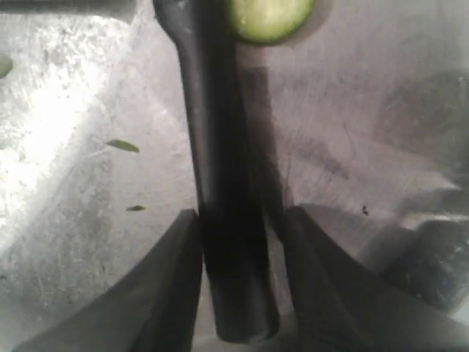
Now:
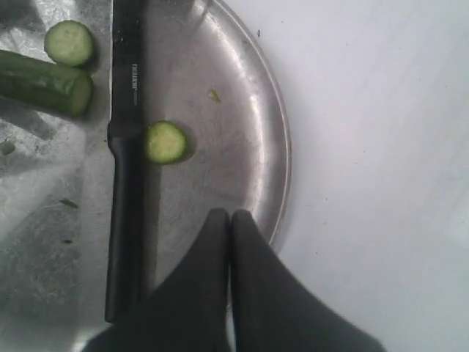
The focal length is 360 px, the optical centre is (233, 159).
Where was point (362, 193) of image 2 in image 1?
out of view
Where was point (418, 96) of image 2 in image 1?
out of view
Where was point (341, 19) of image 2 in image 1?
out of view
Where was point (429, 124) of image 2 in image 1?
out of view
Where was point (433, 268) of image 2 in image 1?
out of view
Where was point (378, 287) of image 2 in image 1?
out of view
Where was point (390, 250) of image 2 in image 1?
out of view
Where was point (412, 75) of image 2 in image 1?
out of view
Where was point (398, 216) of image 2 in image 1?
out of view
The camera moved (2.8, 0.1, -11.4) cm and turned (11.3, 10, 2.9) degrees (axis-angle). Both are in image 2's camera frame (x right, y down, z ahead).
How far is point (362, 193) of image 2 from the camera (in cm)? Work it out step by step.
Match in image 1: out of view, so can't triangulate
Depth ≈ 26.1 cm
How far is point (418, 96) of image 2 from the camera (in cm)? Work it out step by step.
Match in image 1: out of view, so can't triangulate
Depth ≈ 27.1 cm
